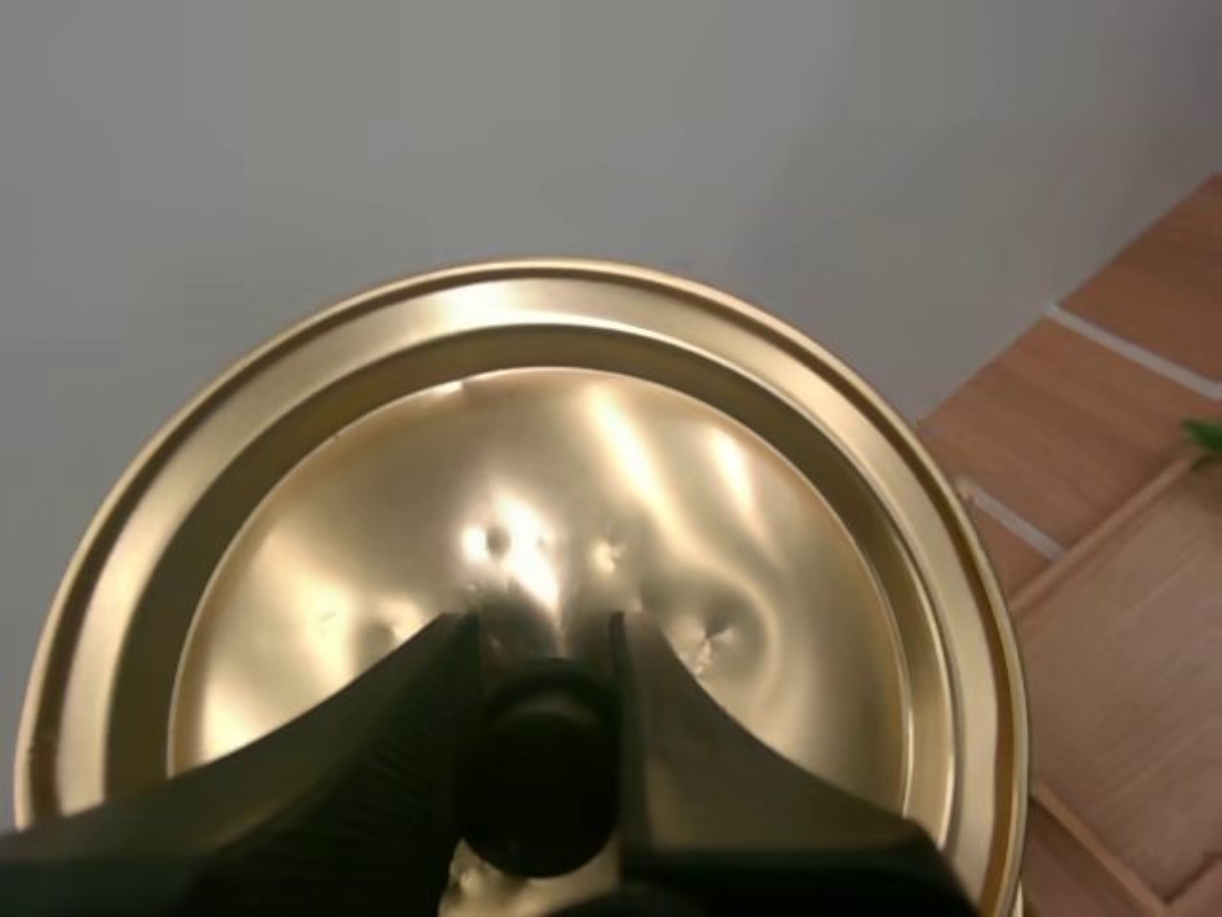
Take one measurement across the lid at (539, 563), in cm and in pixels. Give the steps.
Physical size ≈ 16.2 cm
Endpoints: (95, 522), (1004, 607)
Apparent size = sqrt((1004 - 95)^2 + (607 - 522)^2) = 913 px
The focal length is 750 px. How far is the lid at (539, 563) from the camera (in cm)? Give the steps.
Depth = focal length * physical size / apparent size = 750 * 16.2 / 913 = 13.3 cm
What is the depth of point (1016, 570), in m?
0.522
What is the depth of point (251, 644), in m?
0.140
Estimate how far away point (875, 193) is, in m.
0.393
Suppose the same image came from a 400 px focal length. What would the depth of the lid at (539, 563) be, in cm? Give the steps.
Depth = focal length * physical size / apparent size = 400 * 16.2 / 913 = 7.1 cm
